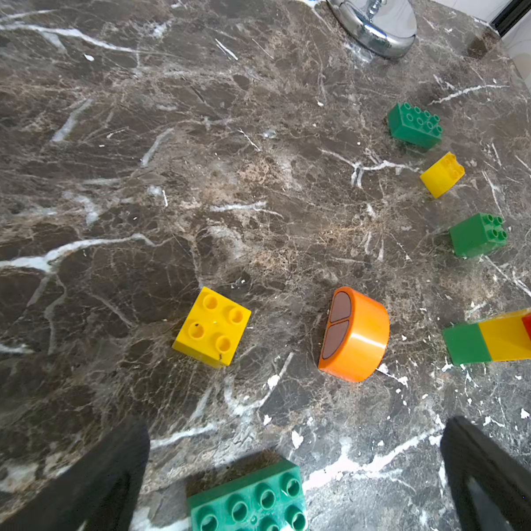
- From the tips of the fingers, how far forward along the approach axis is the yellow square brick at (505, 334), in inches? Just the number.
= 5
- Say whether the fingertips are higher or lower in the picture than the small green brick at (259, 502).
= higher
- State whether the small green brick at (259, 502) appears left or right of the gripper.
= left
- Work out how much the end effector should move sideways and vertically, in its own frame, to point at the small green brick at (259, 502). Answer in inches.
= 1 left, 4 down
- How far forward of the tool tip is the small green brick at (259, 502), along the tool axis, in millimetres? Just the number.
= 28
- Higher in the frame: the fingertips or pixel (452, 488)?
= the fingertips
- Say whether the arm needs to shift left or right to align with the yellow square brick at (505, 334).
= right
